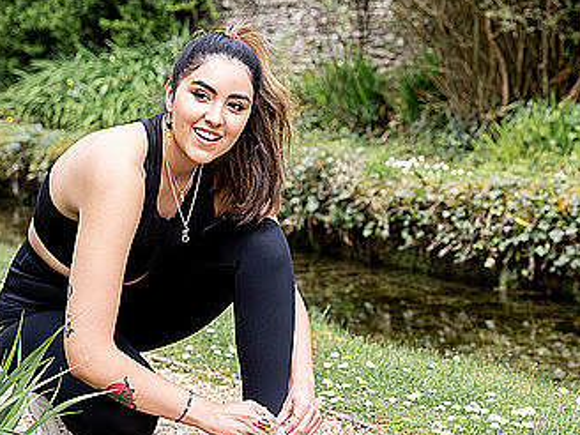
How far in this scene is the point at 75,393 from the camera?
8.89 ft

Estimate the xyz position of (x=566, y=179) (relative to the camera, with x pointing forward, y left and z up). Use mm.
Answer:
(7028, -1922, 262)

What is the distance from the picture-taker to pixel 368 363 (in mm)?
4360

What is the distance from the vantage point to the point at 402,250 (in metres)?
7.57

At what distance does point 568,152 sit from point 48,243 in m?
6.14

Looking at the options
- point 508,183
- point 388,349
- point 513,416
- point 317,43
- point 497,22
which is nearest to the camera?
point 513,416

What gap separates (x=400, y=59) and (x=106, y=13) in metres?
4.13

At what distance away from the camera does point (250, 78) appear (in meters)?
2.75

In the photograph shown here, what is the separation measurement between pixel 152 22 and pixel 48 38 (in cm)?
145

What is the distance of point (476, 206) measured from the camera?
699 cm

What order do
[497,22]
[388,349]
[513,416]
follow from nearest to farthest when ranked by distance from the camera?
[513,416] → [388,349] → [497,22]

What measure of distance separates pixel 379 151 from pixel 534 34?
192 cm

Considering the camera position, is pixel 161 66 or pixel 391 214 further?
pixel 161 66

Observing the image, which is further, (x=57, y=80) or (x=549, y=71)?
(x=57, y=80)

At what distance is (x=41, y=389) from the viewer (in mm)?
2880

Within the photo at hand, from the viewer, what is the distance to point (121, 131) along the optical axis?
2663 mm

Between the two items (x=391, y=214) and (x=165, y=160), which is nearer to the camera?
(x=165, y=160)

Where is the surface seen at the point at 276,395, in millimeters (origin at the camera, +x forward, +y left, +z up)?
(2792, 34, -475)

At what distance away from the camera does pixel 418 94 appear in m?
10.0

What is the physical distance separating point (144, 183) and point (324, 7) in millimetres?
9167

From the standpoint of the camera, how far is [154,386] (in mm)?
2618

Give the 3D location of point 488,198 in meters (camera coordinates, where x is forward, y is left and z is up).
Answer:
(6.97, -1.36, 0.13)

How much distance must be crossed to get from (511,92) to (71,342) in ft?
24.5
